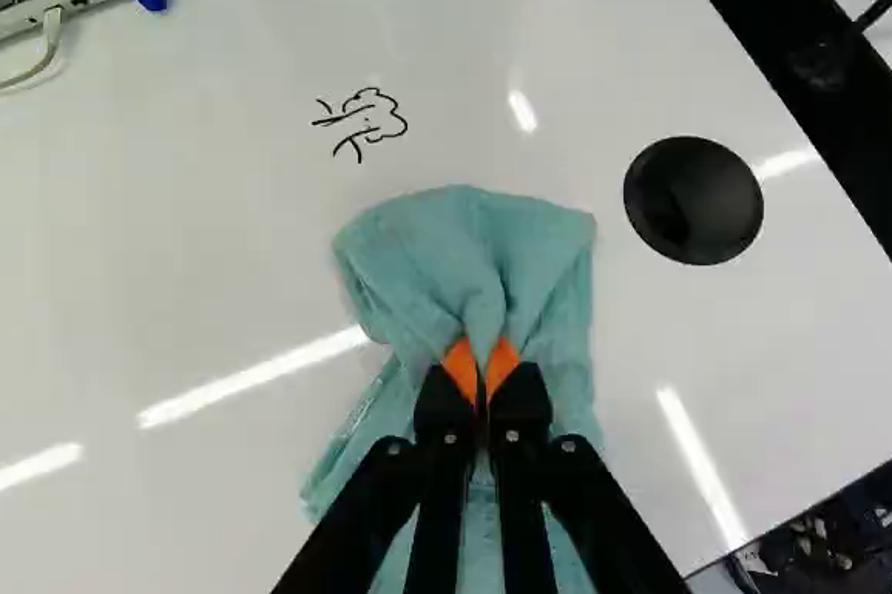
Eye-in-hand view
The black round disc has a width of 9.1 centimeters.
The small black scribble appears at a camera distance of 25.5 centimeters.
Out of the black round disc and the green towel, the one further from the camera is the black round disc.
